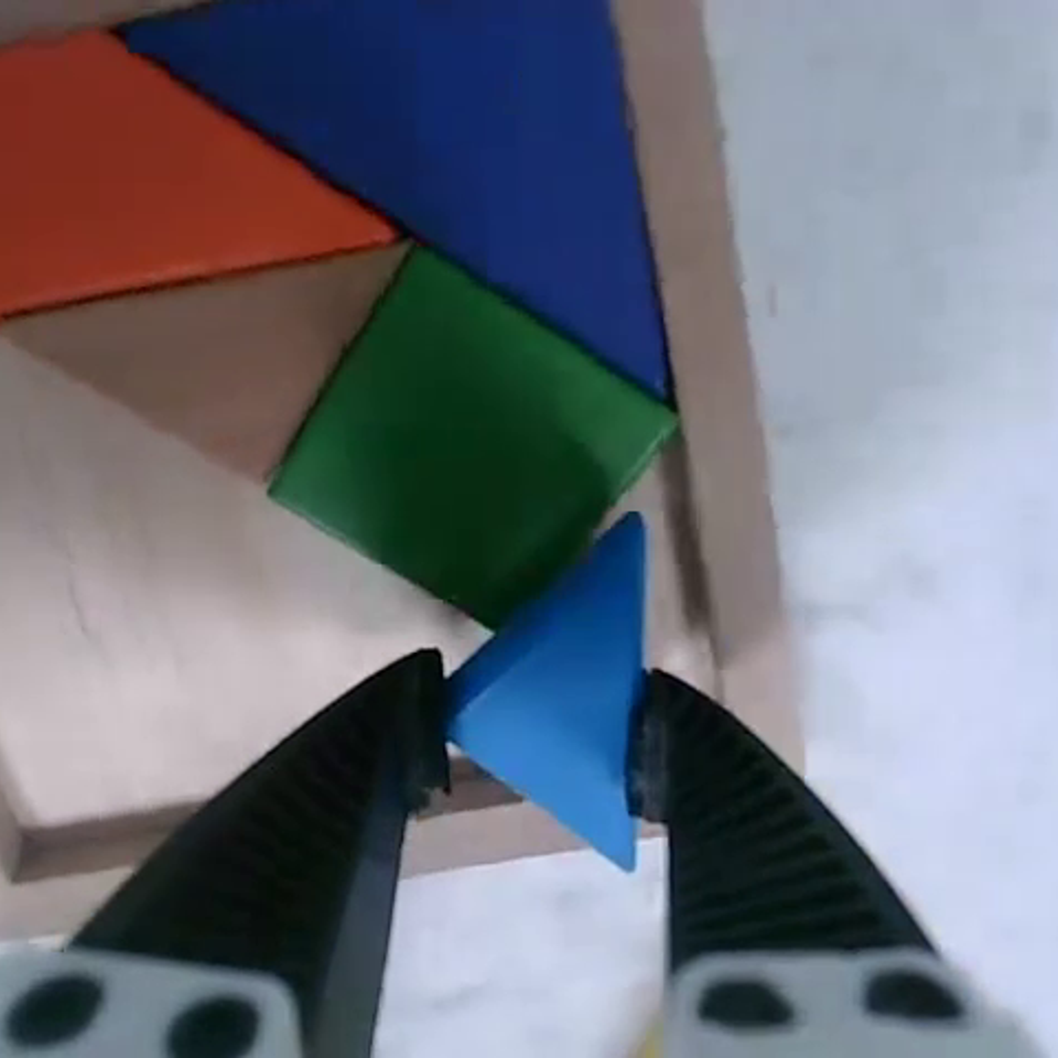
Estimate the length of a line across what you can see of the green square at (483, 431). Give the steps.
Actual size ≈ 4.0 cm
Edge pixels: (395, 568), (549, 329)
Size in the image = √((549 − 395)² + (568 − 329)²) = 284 px
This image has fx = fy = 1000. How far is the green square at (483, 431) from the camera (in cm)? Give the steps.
Depth = focal length × actual size / size in the image = 1000 × 4.0 / 284 = 14.1 cm
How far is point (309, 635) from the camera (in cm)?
14.7
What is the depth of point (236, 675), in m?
0.148
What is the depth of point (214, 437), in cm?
13.3
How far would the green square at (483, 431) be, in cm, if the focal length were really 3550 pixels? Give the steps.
Depth = focal length × actual size / size in the image = 3550 × 4.0 / 284 = 50.0 cm
